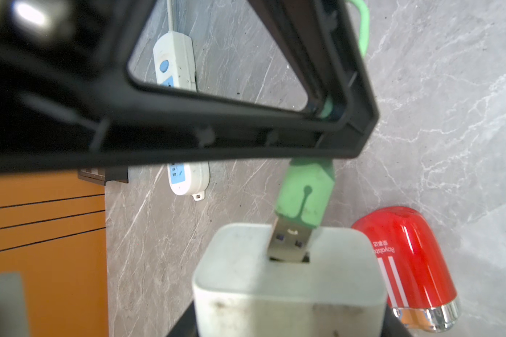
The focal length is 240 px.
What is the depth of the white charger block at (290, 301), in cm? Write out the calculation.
Real size ≈ 5.1 cm
Opposite edges: (194, 301), (386, 301)
Size in pixels = 386 - 194 = 192 px
Depth = focal length * real size / size in pixels = 240 * 5.1 / 192 = 6.4 cm
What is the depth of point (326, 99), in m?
0.068
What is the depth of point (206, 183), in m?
0.307
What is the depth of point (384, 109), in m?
0.182
